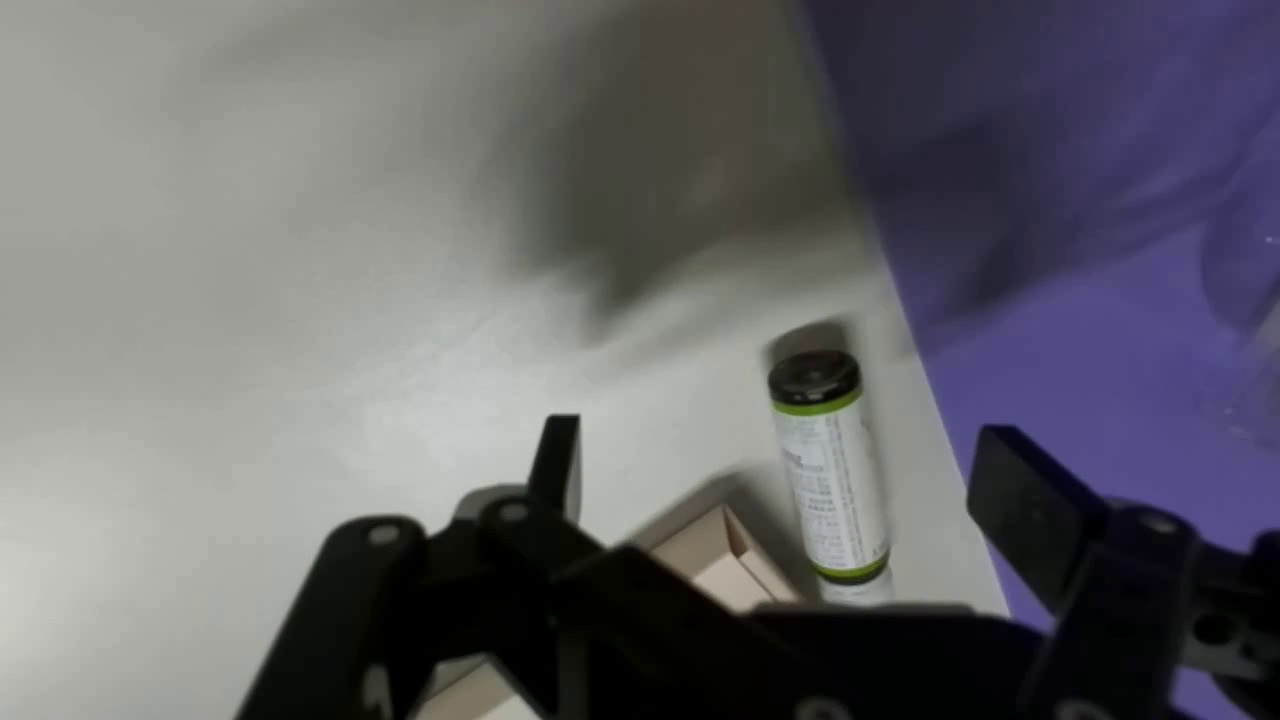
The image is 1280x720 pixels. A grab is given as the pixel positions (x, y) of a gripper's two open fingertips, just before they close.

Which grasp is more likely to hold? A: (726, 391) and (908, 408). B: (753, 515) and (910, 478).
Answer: A

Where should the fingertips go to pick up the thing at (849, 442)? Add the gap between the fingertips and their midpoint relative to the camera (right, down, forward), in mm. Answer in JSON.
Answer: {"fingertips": [[706, 446], [939, 501]], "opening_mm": 73, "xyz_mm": [52, 32, 212]}

